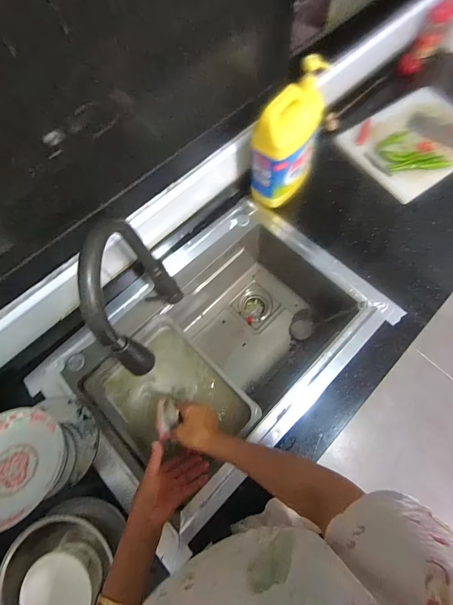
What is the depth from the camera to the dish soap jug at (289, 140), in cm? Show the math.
Edge pixels: (309, 54), (272, 209)
Actual size across the view ≈ 37.2 cm
Apparent size = √((309 − 272)² + (209 − 54)²) = 159 px
Focal length ≈ 290 px
Distance from the camera = focal length × actual size ÷ apparent size = 290 × 37.2 ÷ 159 = 67.8 cm
